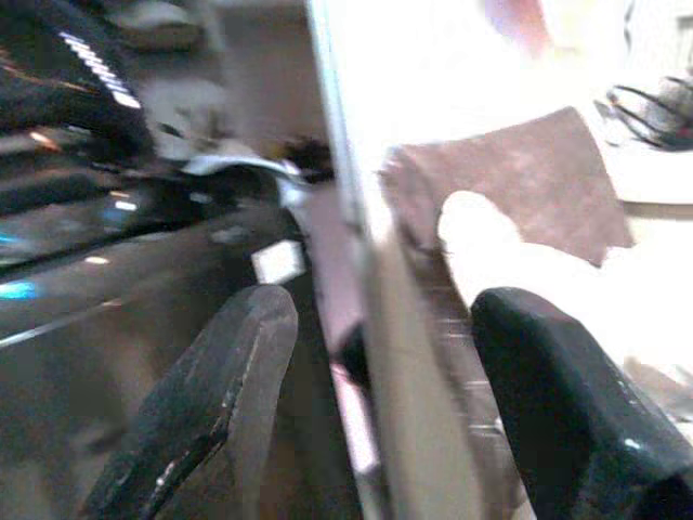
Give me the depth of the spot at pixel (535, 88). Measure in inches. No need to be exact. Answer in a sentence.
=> From the viewpoint of this photo, the spot at pixel (535, 88) is 22in away.
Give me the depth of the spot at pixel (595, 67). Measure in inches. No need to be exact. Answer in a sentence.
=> From the viewpoint of this photo, the spot at pixel (595, 67) is 26in away.
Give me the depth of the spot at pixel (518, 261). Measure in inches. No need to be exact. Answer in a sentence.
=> From the viewpoint of this photo, the spot at pixel (518, 261) is 15in away.
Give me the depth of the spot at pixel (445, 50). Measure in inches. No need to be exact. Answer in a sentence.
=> From the viewpoint of this photo, the spot at pixel (445, 50) is 18in away.
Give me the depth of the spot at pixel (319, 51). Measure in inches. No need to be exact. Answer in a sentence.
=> From the viewpoint of this photo, the spot at pixel (319, 51) is 22in away.
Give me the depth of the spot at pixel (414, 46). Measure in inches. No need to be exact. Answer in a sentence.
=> From the viewpoint of this photo, the spot at pixel (414, 46) is 19in away.
